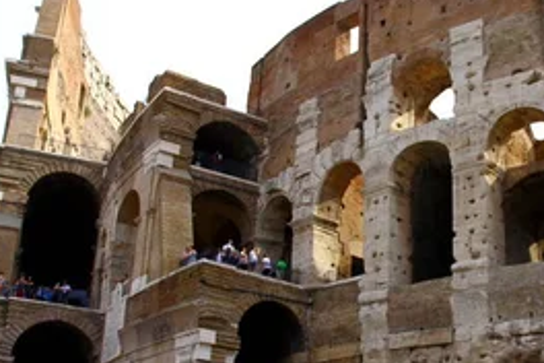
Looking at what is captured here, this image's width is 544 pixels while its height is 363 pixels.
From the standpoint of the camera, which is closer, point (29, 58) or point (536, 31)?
point (536, 31)

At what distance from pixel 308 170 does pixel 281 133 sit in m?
2.01

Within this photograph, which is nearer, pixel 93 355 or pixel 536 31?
pixel 536 31

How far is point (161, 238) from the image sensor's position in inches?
829

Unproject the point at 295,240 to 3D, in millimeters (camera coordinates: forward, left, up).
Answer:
(21805, -585, -1443)

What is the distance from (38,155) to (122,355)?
23.6 ft

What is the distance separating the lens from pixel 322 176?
2166cm

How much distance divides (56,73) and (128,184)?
6900 millimetres

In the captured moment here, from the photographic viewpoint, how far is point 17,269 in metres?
27.3

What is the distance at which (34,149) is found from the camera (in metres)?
26.3

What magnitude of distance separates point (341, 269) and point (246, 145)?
15.7 ft

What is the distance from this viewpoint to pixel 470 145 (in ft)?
60.9

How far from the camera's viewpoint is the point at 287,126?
2369 cm

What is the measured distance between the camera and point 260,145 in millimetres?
24292

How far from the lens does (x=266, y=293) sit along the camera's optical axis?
19.7 m

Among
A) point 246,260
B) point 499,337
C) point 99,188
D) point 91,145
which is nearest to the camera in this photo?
point 499,337

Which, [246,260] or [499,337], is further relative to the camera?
[246,260]

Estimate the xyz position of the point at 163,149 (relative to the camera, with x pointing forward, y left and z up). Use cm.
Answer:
(2231, 258, 75)

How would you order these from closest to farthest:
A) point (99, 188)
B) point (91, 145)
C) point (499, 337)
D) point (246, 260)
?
point (499, 337)
point (246, 260)
point (99, 188)
point (91, 145)

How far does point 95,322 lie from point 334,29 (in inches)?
388

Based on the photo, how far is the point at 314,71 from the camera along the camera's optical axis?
77.2 ft

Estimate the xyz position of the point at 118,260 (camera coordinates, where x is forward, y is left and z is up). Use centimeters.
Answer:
(2440, 405, -215)

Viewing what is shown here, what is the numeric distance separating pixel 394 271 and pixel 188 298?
442 centimetres
